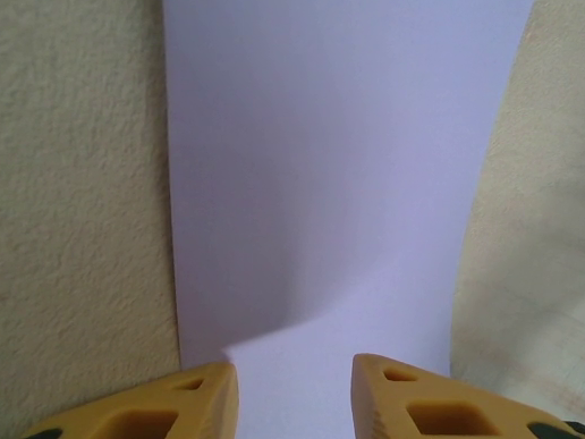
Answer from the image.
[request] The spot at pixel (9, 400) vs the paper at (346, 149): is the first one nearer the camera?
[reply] yes
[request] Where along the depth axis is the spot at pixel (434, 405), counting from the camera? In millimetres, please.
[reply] 72 millimetres
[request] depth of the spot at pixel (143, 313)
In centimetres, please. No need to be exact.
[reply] 7 centimetres
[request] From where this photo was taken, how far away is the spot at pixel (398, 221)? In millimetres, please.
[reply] 115 millimetres
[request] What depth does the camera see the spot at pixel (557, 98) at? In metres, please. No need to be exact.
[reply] 0.15 metres
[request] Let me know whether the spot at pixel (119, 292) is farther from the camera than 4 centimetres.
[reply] yes
